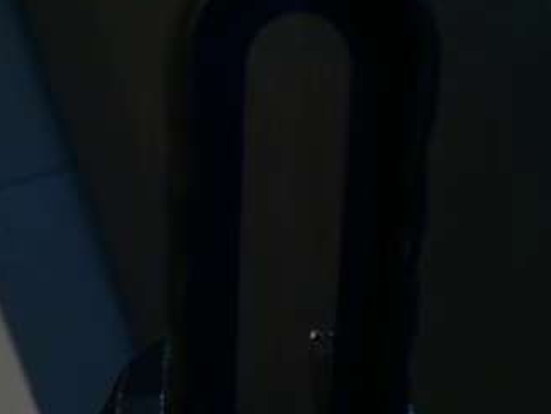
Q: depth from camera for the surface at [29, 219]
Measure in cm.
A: I'd estimate 61.8 cm.
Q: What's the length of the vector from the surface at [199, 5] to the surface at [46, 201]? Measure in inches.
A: About 24.1 in apart.
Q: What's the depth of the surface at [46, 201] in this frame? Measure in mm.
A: Its depth is about 636 mm.
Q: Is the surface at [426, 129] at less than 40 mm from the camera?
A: no
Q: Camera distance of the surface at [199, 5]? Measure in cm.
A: 6.1 cm.
